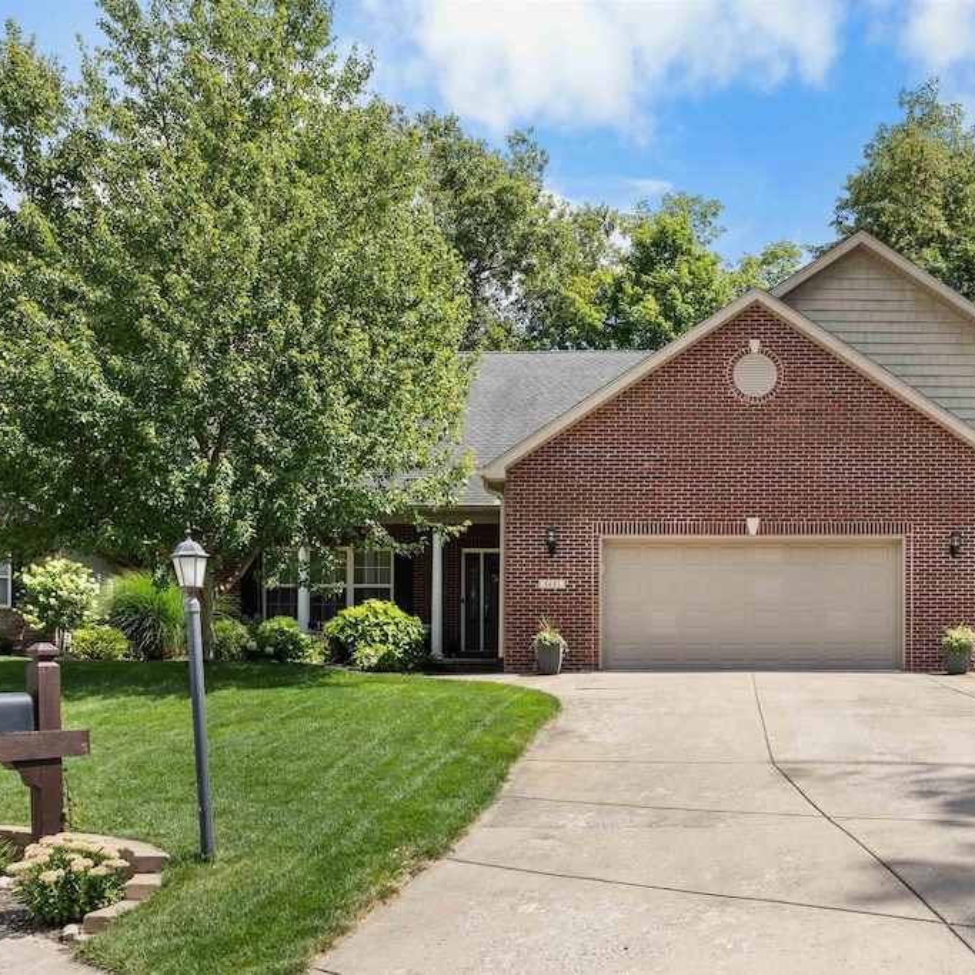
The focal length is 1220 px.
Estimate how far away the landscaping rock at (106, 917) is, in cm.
717.2
